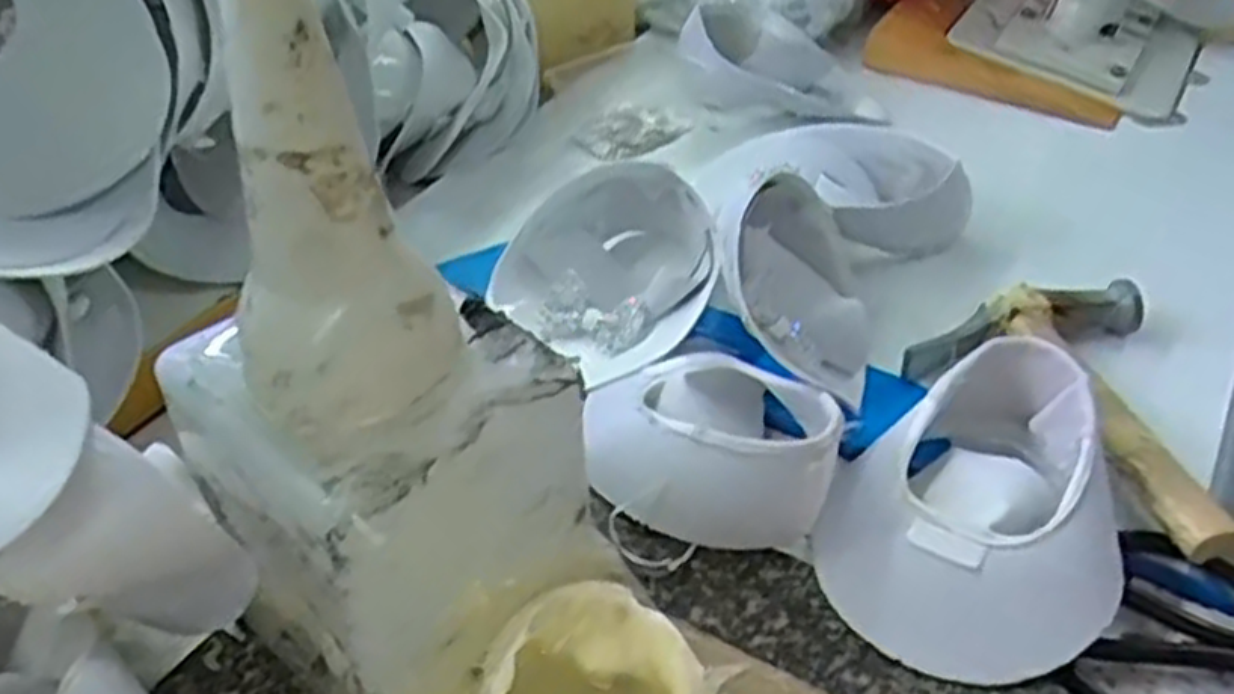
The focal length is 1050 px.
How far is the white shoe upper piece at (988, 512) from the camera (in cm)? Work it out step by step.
Edge pixels: (1001, 336), (1001, 686)
Real size ≈ 15.0 cm
Apparent size = 686 - 336 = 350 px
Distance = focal length * real size / apparent size = 1050 * 15.0 / 350 = 45.0 cm
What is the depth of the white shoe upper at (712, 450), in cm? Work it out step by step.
Edge pixels: (583, 437), (841, 437)
Real size ≈ 11.7 cm
Apparent size = 841 - 583 = 258 px
Distance = focal length * real size / apparent size = 1050 * 11.7 / 258 = 47.6 cm
